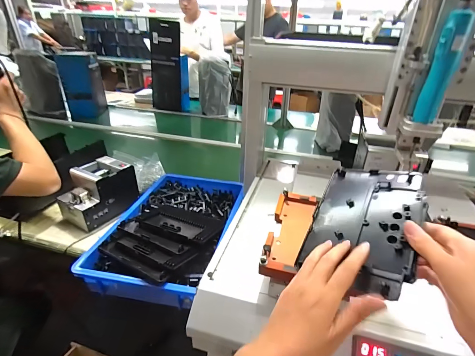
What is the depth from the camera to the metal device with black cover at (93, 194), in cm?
82.1
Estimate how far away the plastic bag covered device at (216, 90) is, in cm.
174.3
